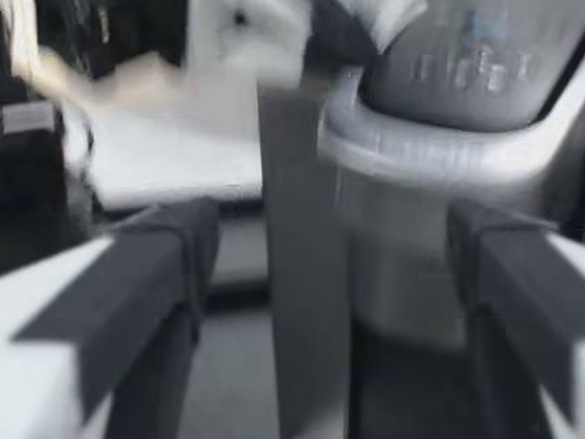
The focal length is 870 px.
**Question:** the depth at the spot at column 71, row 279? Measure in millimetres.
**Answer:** 87

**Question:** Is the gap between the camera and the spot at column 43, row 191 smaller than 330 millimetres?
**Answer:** nope

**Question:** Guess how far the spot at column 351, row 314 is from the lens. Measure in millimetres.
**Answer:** 491

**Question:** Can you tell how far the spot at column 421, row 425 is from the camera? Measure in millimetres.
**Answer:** 523

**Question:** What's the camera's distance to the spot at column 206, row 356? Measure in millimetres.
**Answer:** 694

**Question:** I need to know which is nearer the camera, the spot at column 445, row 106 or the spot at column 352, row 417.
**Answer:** spot at column 445, row 106

